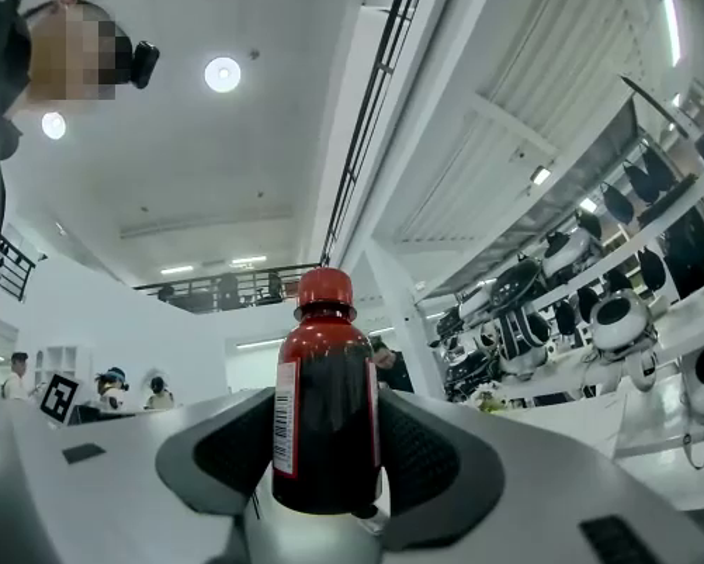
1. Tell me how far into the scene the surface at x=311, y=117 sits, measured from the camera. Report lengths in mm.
Roughly 3515 mm.
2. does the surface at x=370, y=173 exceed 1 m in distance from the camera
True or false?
true
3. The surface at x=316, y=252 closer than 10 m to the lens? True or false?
true
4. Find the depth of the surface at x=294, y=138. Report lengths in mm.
Maybe 3907 mm.
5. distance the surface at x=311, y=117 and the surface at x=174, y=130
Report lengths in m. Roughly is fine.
About 2.62 m, straight-line.
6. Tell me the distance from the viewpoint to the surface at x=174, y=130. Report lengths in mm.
Depth: 2735 mm.
